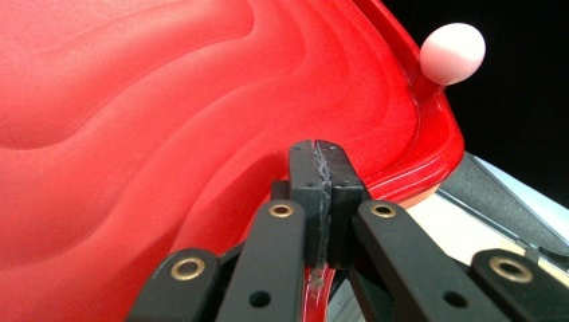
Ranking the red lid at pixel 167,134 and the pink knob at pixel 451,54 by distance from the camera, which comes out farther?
The pink knob is further.
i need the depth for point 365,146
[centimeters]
I'd estimate 14.3 centimeters.
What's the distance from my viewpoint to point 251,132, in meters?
0.114 meters.
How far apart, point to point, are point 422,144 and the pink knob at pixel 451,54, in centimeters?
That's roughly 4.9 centimeters.
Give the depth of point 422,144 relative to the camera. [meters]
Around 0.153 meters.
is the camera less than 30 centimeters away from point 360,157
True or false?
true
